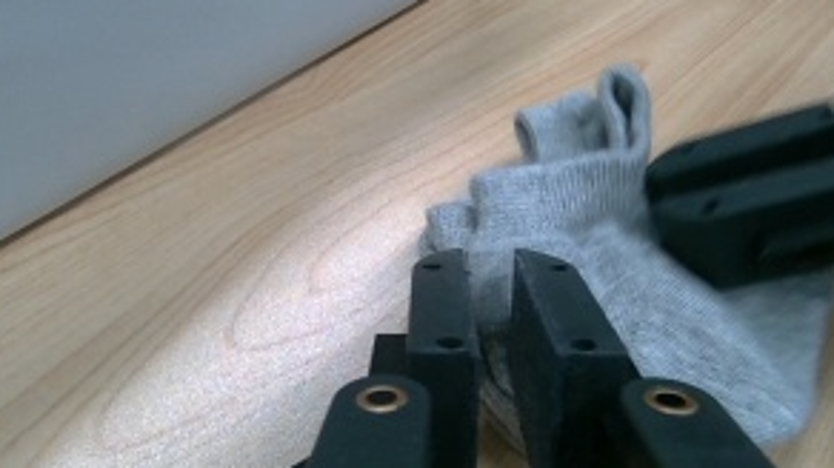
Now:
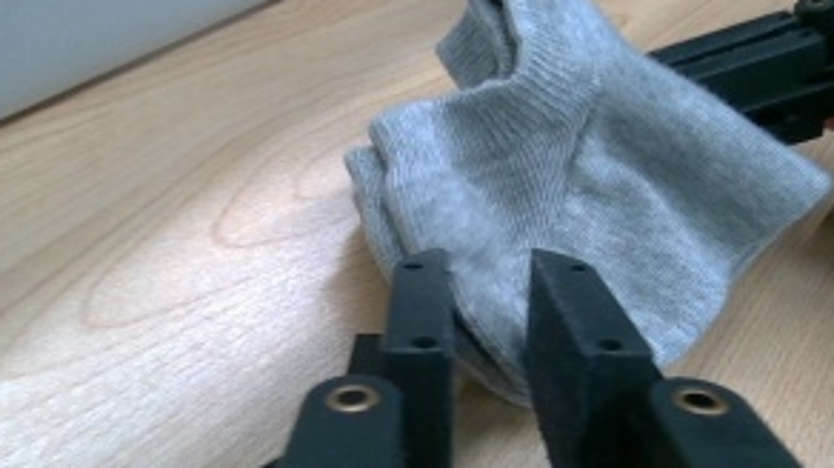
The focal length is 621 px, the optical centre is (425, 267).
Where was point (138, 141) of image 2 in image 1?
[151, 242]
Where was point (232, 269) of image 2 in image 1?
[248, 374]
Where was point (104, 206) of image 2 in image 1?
[117, 316]
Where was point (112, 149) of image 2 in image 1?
[125, 253]
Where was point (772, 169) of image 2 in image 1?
moved
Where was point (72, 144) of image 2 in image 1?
[86, 250]
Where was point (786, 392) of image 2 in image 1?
out of view
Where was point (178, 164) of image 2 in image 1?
[191, 263]
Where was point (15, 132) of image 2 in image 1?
[30, 243]
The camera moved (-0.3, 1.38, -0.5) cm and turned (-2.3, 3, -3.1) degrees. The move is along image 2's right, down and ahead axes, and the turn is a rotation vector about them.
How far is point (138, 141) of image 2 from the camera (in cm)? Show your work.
In image 1: (151, 242)
Lens distortion: small
With the camera's turn undone = (151, 242) rotated by (2.3, -3, 3.1) degrees = (113, 200)
Disparity in y = 200 - 141 = 59 px
Pixels from centre = 200 - 267 = -67 px
Depth = (focal length * move down - pixels from centre * move ahead) / disparity = (621 * 1.38 - (-67) * (-0.5)) / 59 = (856.98 - 33.5) / 59 = 823.48 / 59 = 14.0 cm
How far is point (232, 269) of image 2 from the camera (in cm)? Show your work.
In image 1: (248, 374)
Lens distortion: small
With the camera's turn undone = (248, 374) rotated by (2.3, -3, 3.1) degrees = (208, 339)
Disparity in y = 339 - 269 = 70 px
Pixels from centre = 339 - 267 = 72 px
Depth = (focal length * move down - pixels from centre * move ahead) / disparity = (621 * 1.38 - 72 * (-0.5)) / 70 = (856.98 - (-36)) / 70 = 892.98 / 70 = 12.8 cm
